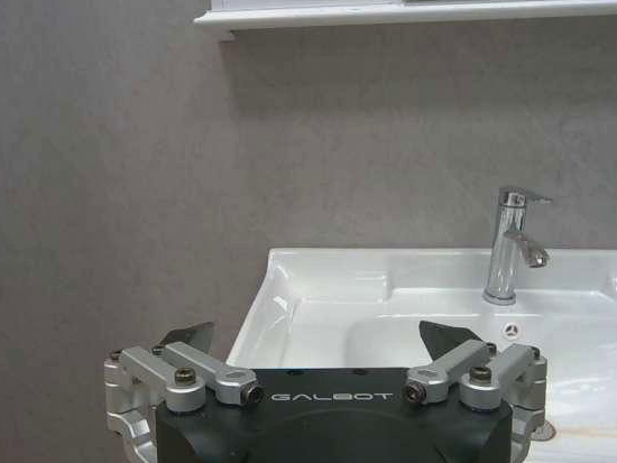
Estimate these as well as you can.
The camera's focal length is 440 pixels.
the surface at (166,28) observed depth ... 72.7 cm
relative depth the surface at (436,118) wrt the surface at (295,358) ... 13.6 cm
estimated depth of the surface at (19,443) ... 98.1 cm
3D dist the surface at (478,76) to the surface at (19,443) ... 121.6 cm
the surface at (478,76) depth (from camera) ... 71.9 cm
